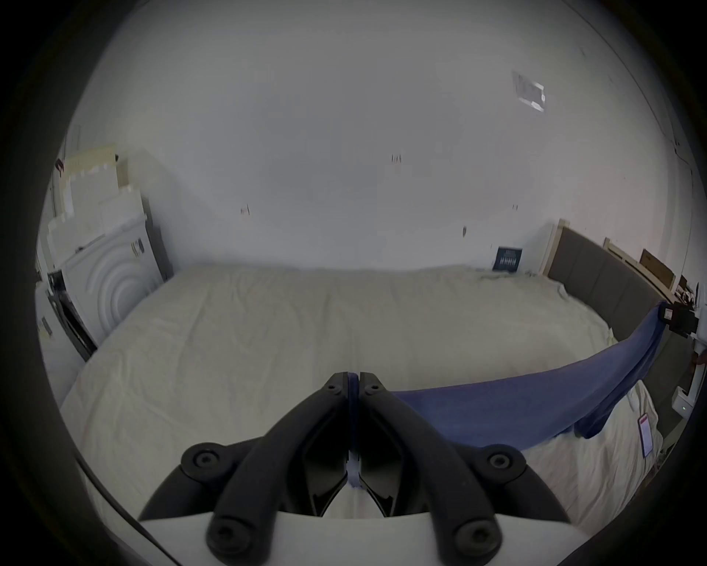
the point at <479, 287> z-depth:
74.5 cm
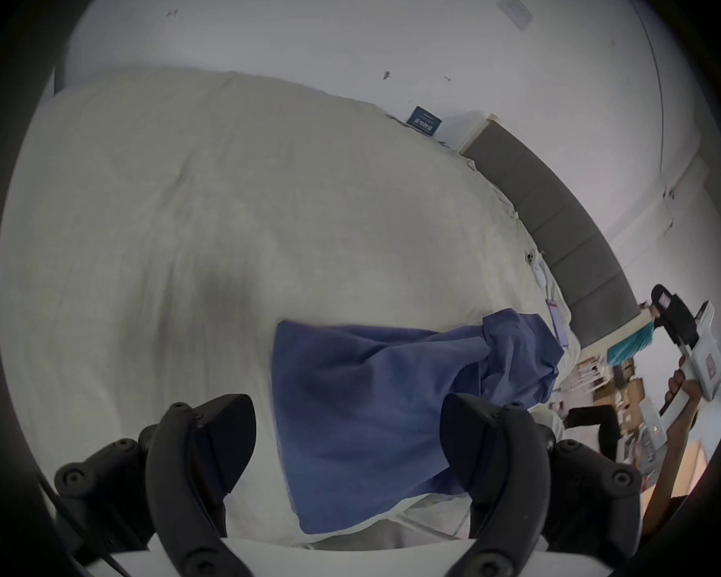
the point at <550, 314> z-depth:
58.7 cm
